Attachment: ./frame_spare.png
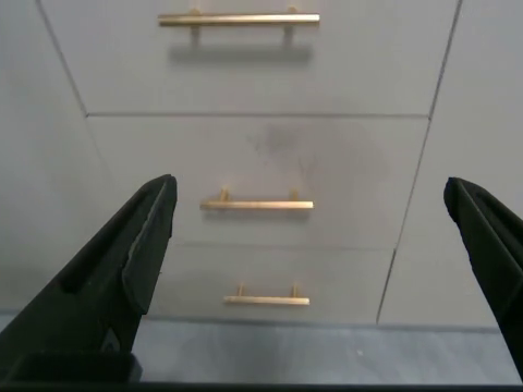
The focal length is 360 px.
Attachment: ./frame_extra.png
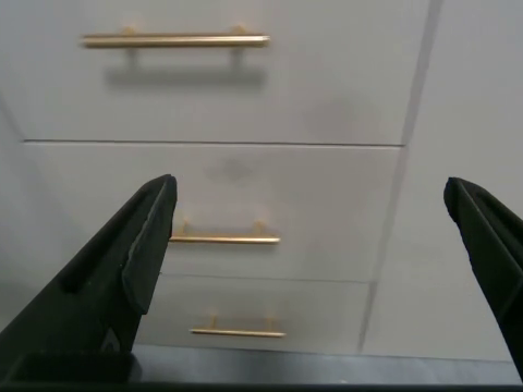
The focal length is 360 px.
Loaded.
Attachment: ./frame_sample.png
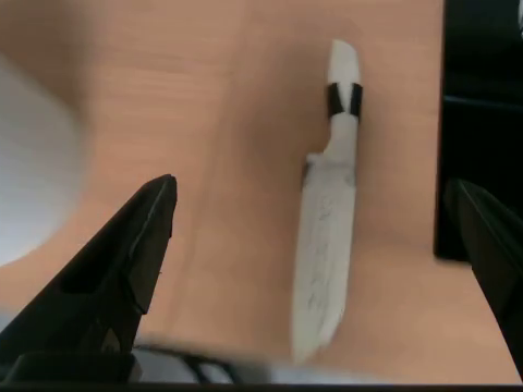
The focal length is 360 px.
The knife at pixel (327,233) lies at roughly 28.1 centimetres from the camera.
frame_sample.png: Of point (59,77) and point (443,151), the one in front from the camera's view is point (443,151).
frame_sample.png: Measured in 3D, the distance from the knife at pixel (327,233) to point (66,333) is 22.9 centimetres.
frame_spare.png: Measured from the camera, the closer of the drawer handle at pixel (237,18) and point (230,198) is the drawer handle at pixel (237,18).
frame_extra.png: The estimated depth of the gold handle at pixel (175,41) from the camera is 28.0 centimetres.
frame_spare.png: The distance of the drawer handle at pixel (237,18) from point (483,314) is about 73.4 centimetres.
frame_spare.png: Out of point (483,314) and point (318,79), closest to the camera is point (318,79).
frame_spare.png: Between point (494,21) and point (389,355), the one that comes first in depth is point (494,21).
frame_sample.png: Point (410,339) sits 26.2 centimetres from the camera.
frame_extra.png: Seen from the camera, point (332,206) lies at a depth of 42.8 centimetres.
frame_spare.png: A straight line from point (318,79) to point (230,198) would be 21.3 centimetres long.
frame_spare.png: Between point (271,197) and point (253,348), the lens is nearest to point (271,197).
